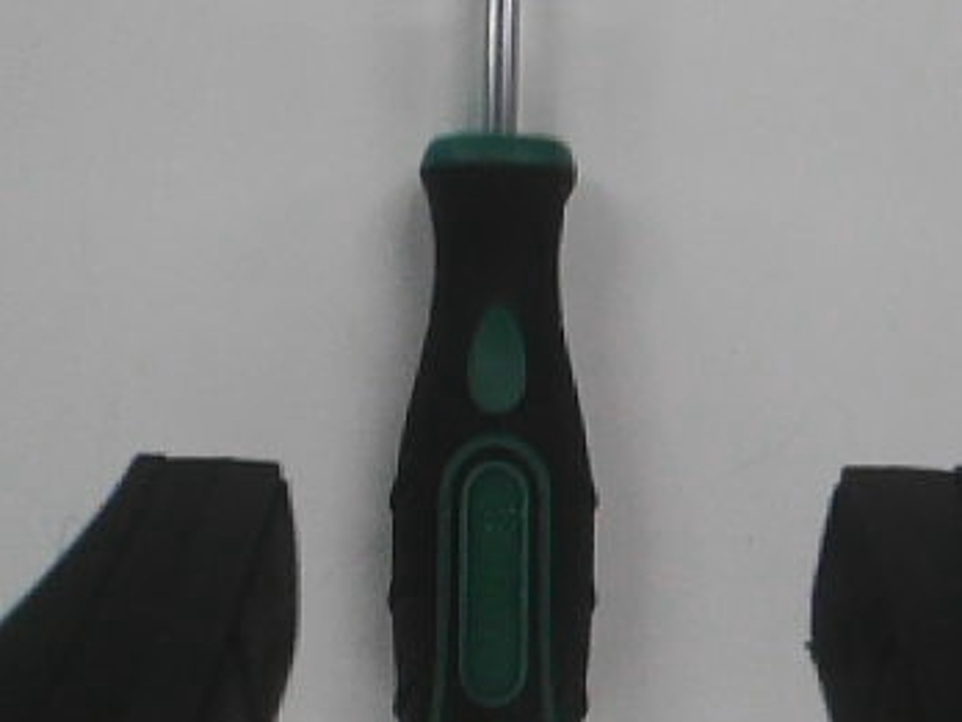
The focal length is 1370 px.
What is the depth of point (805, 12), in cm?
23.6
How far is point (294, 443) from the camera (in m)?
0.231
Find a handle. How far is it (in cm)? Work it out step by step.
Position in the image: (496, 499)
Opposite edges: (396, 487), (592, 492)
Span in pixels = sqrt((592 - 396)**2 + (492 - 487)**2) = 196 px
Physical span ~ 3.2 cm
Distance from the camera = focal length * physical span / span in pixels = 1370 * 3.2 / 196 = 22.4 cm
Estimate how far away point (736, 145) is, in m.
0.234
